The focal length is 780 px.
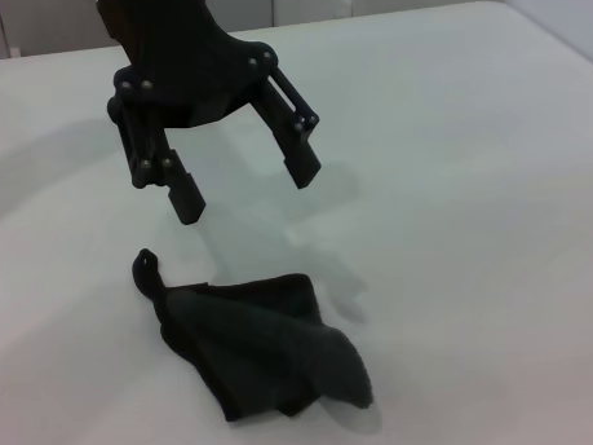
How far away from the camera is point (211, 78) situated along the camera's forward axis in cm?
39.8

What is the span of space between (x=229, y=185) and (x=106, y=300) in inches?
5.31

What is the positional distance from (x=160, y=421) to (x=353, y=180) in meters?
0.240

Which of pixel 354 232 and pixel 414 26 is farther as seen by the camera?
pixel 414 26

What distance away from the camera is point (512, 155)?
594 mm

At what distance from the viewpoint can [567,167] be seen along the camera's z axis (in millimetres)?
582

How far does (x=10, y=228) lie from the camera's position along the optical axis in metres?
0.513

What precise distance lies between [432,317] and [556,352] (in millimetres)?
69

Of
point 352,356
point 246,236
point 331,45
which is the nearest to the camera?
point 352,356

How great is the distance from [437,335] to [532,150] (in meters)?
0.219

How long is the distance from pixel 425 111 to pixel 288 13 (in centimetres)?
123.3

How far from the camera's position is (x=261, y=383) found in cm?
39.7

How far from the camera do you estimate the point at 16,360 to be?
42.3 cm

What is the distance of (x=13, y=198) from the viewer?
0.538 metres

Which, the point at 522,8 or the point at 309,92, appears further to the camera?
the point at 522,8

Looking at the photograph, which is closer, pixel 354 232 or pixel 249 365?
pixel 249 365

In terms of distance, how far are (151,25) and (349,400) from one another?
21.3 cm

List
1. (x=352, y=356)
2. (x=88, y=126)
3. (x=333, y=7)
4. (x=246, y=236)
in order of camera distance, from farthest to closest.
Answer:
(x=333, y=7), (x=88, y=126), (x=246, y=236), (x=352, y=356)

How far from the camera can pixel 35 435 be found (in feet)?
1.262

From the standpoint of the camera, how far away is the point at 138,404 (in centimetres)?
40.1

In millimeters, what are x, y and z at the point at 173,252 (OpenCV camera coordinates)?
(-78, 19, 496)

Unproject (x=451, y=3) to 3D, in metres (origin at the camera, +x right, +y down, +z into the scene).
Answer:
(0.221, -0.313, 1.111)

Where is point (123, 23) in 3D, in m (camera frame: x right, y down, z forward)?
(-0.090, -0.103, 0.403)
